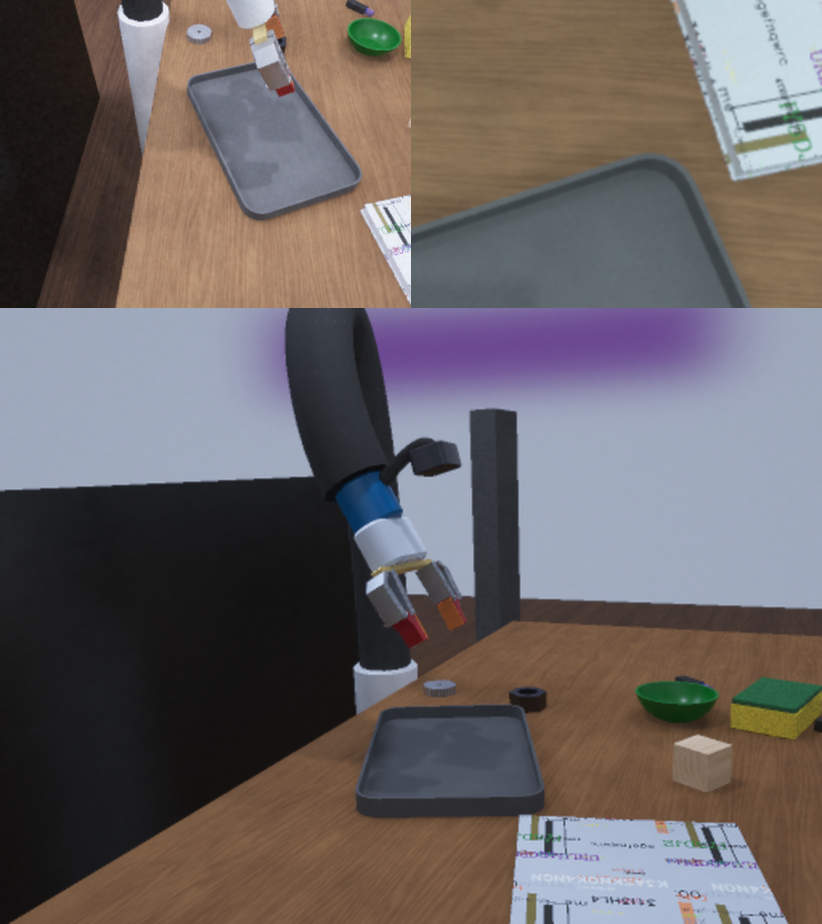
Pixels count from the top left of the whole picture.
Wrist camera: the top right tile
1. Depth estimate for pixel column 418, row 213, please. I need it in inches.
Somewhere near 11.0 inches.
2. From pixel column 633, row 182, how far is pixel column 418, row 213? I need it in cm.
They're about 11.1 centimeters apart.
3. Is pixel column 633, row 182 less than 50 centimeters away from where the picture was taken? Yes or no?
Yes
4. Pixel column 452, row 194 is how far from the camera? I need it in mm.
Looks like 287 millimeters.
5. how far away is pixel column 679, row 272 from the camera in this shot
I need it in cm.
The camera is 29.1 centimeters from pixel column 679, row 272.
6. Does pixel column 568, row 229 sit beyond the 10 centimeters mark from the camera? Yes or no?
Yes
